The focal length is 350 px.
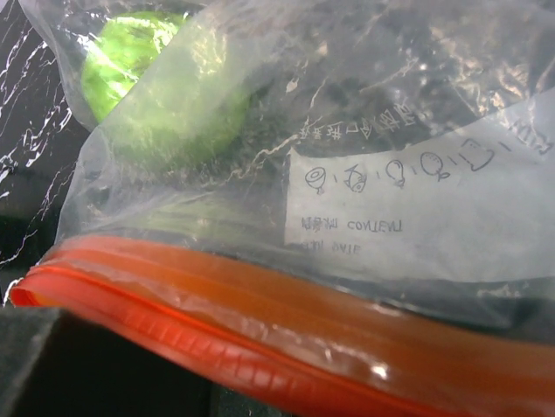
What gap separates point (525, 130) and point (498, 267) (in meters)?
0.05

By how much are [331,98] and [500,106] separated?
70mm

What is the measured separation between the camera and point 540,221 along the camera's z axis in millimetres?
113

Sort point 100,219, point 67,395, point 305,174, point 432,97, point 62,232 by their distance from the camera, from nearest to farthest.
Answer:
1. point 67,395
2. point 432,97
3. point 305,174
4. point 100,219
5. point 62,232

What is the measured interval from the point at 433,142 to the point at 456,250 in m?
0.04

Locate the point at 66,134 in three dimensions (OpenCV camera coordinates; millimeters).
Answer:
(-174, -61, 282)

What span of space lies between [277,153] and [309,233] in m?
0.04

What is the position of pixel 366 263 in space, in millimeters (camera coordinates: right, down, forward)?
(35, 22, 136)

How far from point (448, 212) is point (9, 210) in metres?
0.35

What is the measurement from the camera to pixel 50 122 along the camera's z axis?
0.30 meters

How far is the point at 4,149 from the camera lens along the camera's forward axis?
0.34 m

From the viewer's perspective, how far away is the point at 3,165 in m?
0.33

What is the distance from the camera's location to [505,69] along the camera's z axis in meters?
0.13

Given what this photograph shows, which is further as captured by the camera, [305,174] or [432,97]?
[305,174]

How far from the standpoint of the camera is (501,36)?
0.14 meters

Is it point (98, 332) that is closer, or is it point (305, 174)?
point (98, 332)

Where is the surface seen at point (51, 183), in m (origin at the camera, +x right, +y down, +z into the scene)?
(-0.185, -0.021, 0.278)

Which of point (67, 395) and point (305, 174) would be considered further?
point (305, 174)

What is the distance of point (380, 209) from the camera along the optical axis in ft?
0.45

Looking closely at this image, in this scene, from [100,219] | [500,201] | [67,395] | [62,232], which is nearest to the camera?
[67,395]

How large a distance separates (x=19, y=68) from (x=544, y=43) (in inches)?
17.78

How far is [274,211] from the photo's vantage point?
16.5cm

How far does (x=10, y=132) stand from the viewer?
340mm
